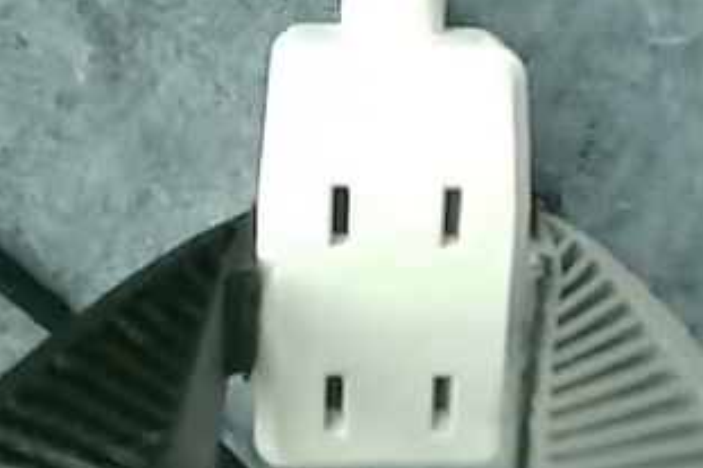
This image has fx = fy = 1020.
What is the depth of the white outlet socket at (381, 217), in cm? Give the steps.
Physical span ≈ 3.0 cm
Edges: (256, 216), (527, 219)
Span in pixels = √((527 - 256)² + (219 - 216)²) = 271 px
Depth = focal length × physical span / span in pixels = 1020 × 3.0 / 271 = 11.3 cm
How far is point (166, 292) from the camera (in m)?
0.110
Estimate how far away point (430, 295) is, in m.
0.114
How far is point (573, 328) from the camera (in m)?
0.102
